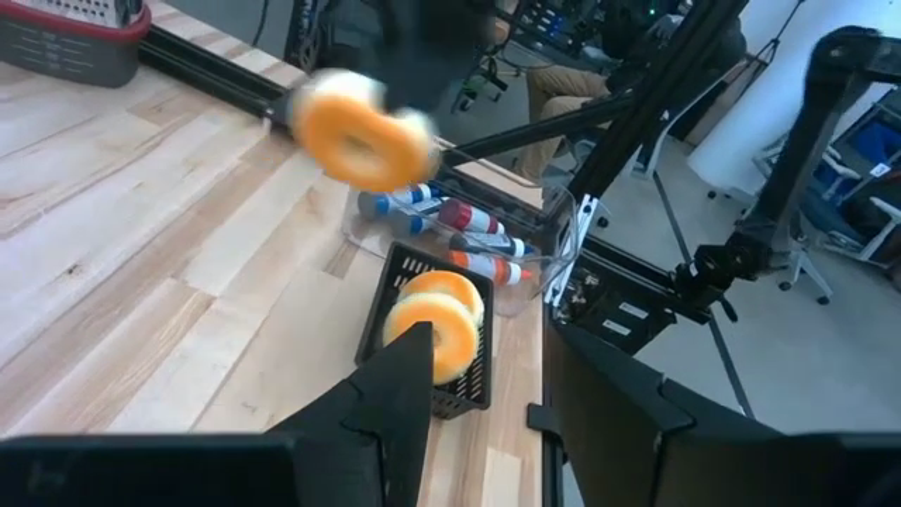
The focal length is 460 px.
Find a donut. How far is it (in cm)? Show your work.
Location: (445, 282)
Endpoints: (410, 280), (483, 305)
Apparent size = sqrt((483 - 410)^2 + (305 - 280)^2) = 77 px
Actual size ≈ 7.1 cm
Depth = focal length * actual size / apparent size = 460 * 7.1 / 77 = 42.4 cm
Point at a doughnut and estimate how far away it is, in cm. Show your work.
Location: (432, 307)
Endpoints: (397, 302), (470, 361)
Apparent size = sqrt((470 - 397)^2 + (361 - 302)^2) = 94 px
Actual size ≈ 7.5 cm
Depth = focal length * actual size / apparent size = 460 * 7.5 / 94 = 36.7 cm
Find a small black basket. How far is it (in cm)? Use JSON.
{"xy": [465, 395], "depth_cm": 39.0}
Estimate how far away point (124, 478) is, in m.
0.035
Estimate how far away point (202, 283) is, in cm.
39.6
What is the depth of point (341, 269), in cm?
47.6
